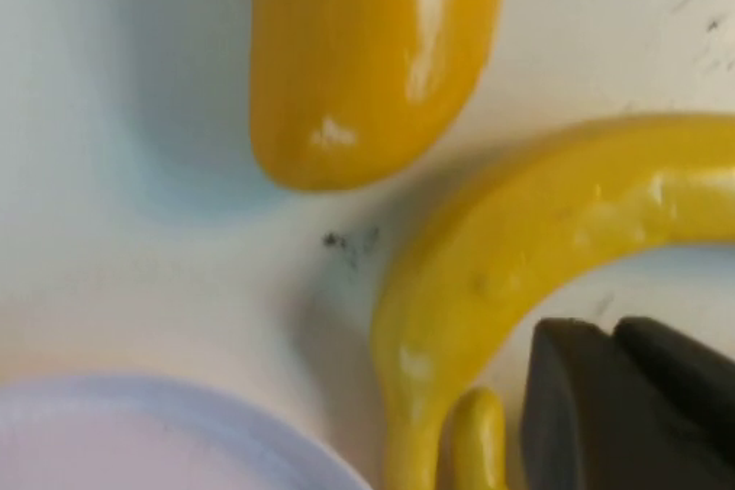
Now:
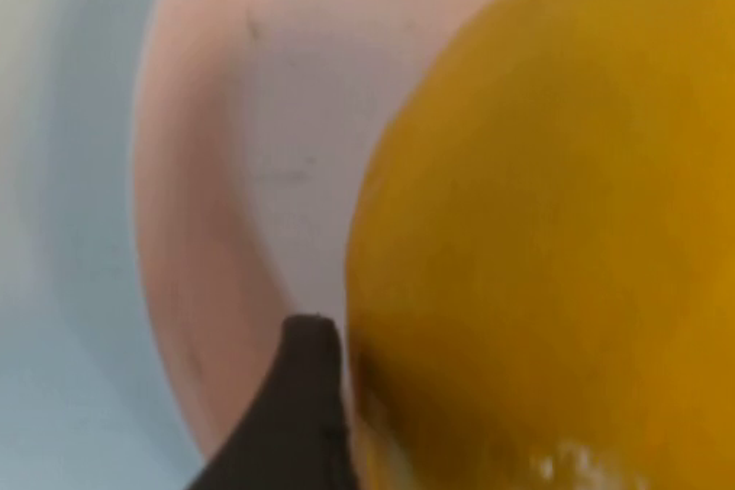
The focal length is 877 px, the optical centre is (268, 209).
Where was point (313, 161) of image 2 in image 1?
out of view
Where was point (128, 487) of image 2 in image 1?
out of view
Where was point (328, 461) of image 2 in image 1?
on the gripper
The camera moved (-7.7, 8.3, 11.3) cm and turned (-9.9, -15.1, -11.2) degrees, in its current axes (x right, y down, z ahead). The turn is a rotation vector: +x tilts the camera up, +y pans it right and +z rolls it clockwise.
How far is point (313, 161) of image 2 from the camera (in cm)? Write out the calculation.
Same point in image 1: out of view, so can't triangulate
Depth ~ 16.1 cm
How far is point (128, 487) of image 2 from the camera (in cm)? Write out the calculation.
Same point in image 1: out of view, so can't triangulate
Depth ~ 18.2 cm
